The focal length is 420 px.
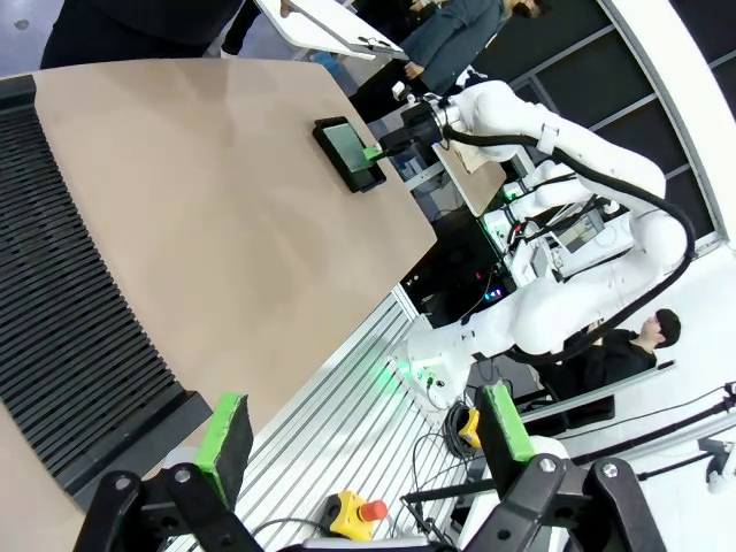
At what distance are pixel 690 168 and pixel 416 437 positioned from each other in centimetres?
459.1

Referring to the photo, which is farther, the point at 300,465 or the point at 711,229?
the point at 711,229

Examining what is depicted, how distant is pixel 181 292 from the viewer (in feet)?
1.586

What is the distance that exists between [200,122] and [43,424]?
522 millimetres

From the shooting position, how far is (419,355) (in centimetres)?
102.0

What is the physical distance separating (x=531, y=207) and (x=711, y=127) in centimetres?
319.7

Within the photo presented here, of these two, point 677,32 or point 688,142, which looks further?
point 688,142

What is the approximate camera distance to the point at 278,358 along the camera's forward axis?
561mm

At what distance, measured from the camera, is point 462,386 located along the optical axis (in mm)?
1050

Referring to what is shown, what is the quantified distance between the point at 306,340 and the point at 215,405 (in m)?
0.191

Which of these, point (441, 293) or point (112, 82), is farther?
point (441, 293)

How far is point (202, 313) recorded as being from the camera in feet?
1.633

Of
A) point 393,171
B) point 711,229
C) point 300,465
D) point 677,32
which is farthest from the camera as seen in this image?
point 711,229

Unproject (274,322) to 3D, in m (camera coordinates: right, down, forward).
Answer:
(-0.132, 0.057, 0.581)

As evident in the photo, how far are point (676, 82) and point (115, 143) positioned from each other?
4.663m

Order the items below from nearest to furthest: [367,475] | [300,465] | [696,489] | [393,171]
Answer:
[300,465], [367,475], [393,171], [696,489]

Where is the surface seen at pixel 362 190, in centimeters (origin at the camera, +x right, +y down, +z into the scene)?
(-1.0, -19.7, 87.6)

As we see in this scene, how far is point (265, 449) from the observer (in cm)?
64.3

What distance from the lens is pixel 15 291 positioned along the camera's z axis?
30.2cm

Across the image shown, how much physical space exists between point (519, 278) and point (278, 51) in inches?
80.08

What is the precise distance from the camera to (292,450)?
26.84 inches

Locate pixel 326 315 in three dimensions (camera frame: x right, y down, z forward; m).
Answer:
(-0.067, 0.054, 0.669)

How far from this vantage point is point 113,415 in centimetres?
33.7
